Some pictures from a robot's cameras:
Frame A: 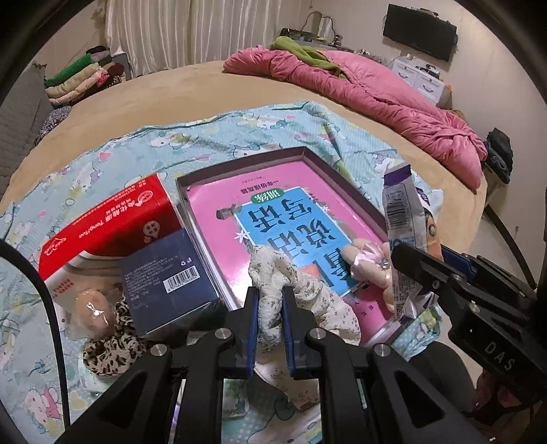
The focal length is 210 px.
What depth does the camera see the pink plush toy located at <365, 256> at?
It's about 22 cm away.
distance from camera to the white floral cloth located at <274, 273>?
Its depth is about 12 cm.
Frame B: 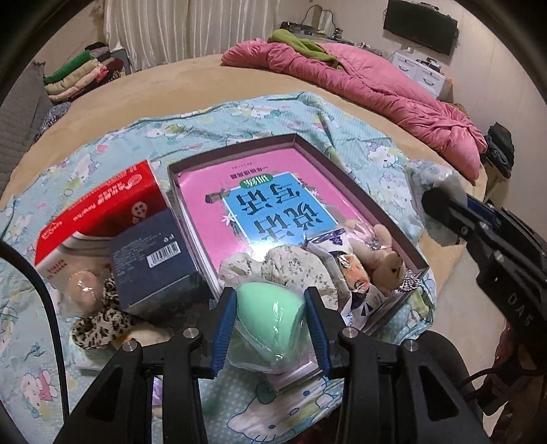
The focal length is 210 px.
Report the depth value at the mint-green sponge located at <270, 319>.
The mint-green sponge located at <270, 319> sits about 11 cm away.
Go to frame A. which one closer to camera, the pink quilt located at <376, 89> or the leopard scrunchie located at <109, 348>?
The leopard scrunchie is closest.
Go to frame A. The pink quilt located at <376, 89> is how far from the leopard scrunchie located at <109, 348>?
It's about 100 cm.
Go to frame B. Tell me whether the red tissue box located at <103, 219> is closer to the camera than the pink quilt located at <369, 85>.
Yes
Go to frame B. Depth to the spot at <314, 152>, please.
Somewhere near 32 cm.
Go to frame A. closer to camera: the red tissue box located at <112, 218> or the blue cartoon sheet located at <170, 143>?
The red tissue box, it seems.
